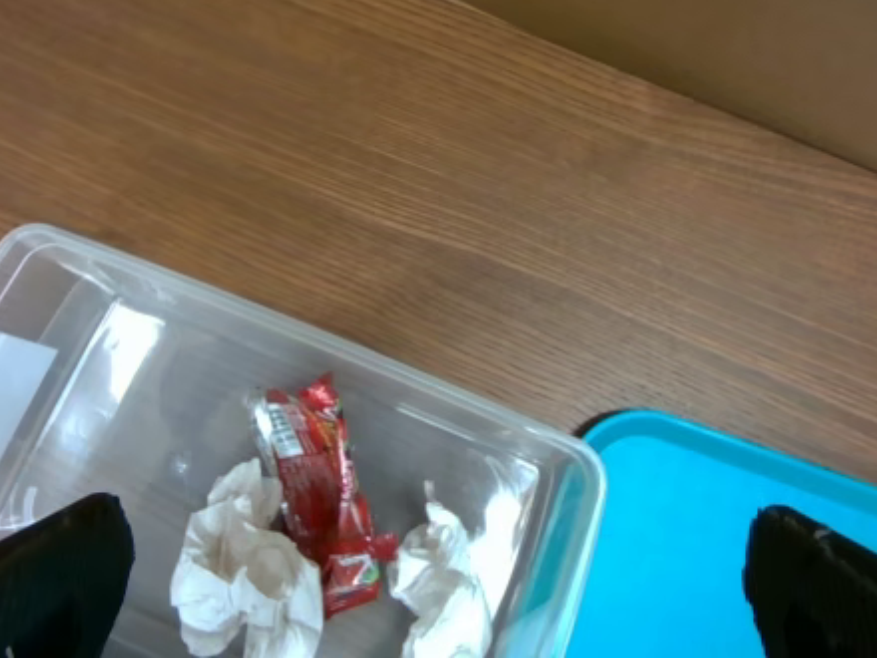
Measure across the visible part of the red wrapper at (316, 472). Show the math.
Physical span ≈ 12.2 cm
Edge pixels: (283, 391), (369, 601)
Span in the image = √((369 − 283)² + (601 − 391)²) = 227 px
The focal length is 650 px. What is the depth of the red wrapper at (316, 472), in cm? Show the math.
Distance = focal length × physical span / span in the image = 650 × 12.2 / 227 = 34.9 cm
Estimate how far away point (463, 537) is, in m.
0.338
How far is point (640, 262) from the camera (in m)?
0.428
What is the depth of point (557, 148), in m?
0.449
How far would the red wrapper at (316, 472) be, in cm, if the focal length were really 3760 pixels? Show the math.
Distance = focal length × physical span / span in the image = 3760 × 12.2 / 227 = 202.1 cm
